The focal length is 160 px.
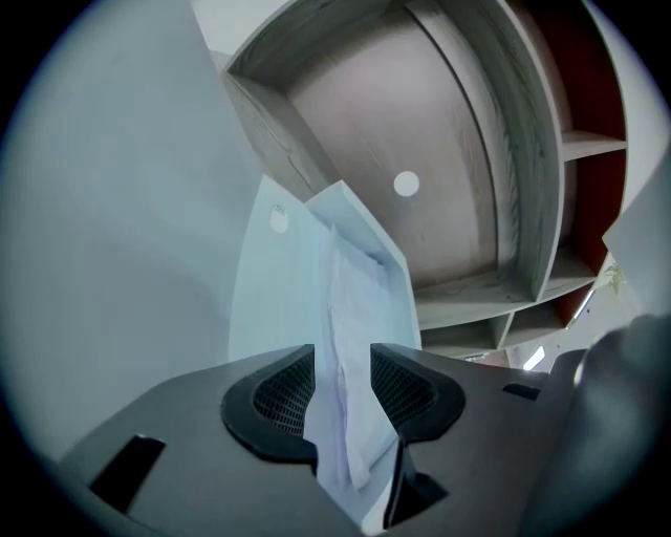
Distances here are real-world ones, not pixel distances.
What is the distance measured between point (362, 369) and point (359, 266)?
139mm

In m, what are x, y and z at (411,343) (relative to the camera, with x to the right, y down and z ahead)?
(0.123, 0.129, 0.244)

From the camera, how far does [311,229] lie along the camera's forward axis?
17.6 centimetres

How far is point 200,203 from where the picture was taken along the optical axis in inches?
3.22

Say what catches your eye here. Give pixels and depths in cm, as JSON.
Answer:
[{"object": "pale cover", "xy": [278, 284], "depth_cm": 12.4}]

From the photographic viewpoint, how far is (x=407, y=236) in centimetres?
34.5

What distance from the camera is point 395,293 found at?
281mm

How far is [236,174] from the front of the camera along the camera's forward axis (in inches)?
4.25

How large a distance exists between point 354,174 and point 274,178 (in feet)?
0.64

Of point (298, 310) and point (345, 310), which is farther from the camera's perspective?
point (345, 310)

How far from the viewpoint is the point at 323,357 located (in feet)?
0.46

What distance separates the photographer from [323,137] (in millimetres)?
249

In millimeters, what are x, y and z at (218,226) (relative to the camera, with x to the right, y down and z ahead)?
(-83, -29, 91)

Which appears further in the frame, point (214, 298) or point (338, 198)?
point (338, 198)

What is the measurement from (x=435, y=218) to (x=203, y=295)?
38.1 centimetres

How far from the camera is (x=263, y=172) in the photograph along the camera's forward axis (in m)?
0.13

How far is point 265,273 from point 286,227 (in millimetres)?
52

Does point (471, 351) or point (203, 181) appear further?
point (471, 351)
